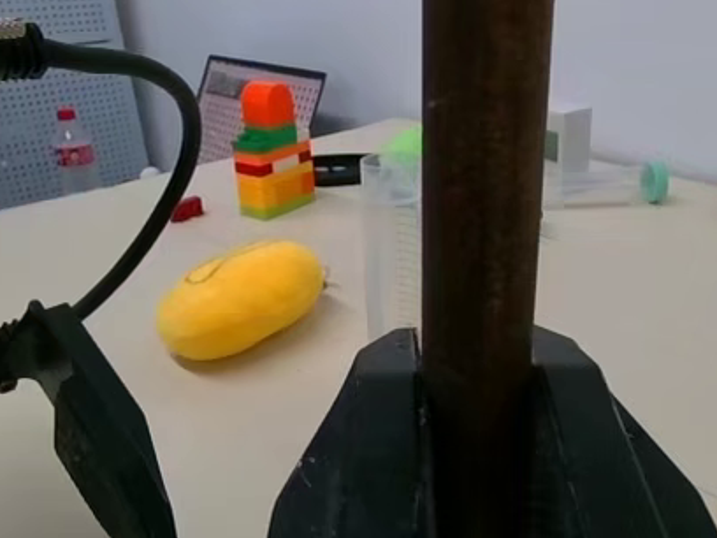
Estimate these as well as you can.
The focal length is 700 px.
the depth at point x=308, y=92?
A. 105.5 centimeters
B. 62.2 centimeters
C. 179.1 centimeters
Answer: A
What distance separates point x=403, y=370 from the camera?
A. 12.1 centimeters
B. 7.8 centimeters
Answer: B
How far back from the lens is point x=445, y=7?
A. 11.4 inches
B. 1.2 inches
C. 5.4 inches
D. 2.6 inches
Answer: D
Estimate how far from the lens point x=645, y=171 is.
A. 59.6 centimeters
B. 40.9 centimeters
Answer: A
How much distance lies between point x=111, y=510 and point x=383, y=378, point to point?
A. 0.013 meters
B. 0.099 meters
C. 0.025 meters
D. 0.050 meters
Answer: B
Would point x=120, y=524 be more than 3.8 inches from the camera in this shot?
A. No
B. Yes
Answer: B
